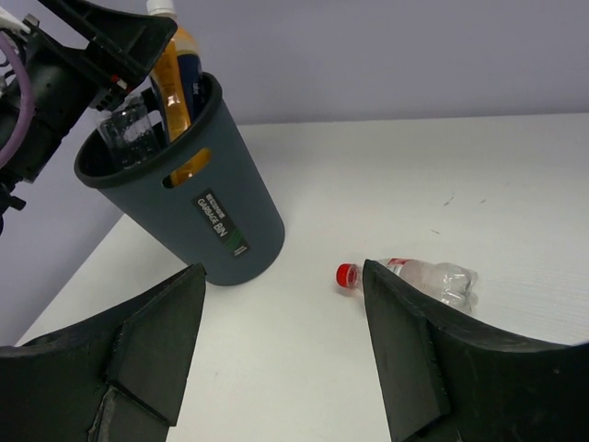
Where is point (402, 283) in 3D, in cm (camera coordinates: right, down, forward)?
(3.4, 1.9, 11.8)

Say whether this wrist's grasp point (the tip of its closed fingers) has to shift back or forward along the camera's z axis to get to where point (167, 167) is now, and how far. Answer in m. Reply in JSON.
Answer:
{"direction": "forward", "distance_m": 0.218}

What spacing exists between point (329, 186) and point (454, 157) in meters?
0.195

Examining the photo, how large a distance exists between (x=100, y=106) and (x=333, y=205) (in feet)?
1.121

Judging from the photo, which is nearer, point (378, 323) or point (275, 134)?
point (378, 323)

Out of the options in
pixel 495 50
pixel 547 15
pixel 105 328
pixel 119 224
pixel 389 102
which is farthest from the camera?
pixel 119 224

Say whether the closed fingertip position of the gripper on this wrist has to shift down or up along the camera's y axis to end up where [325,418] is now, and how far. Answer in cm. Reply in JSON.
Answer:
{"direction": "down", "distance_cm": 18.3}

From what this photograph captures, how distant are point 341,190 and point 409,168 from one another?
0.360 feet

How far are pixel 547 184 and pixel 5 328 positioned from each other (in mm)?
908

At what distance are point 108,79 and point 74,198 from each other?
0.503 meters

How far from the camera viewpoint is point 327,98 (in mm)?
715

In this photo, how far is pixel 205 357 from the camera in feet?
1.561

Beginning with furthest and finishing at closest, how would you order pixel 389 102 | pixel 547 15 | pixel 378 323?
pixel 389 102 > pixel 547 15 > pixel 378 323

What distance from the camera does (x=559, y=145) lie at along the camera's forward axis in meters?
0.493

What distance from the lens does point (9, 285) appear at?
655 millimetres

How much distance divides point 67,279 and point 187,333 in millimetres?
759

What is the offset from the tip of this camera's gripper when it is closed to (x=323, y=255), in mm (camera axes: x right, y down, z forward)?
(44, 26, 366)

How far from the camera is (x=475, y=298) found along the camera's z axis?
1.300ft

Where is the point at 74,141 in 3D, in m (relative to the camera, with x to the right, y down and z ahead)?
(-0.443, -0.164, 0.719)

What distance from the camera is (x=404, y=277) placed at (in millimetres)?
382

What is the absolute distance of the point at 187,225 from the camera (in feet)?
1.399

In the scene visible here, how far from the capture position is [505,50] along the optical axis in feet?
1.677

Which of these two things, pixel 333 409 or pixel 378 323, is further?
pixel 333 409

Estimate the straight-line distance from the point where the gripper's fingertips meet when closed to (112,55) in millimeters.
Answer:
275

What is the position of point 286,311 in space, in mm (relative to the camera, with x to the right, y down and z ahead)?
(-13, 115, 476)

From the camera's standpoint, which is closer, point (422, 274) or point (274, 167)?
point (422, 274)

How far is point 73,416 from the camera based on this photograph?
0.207 ft
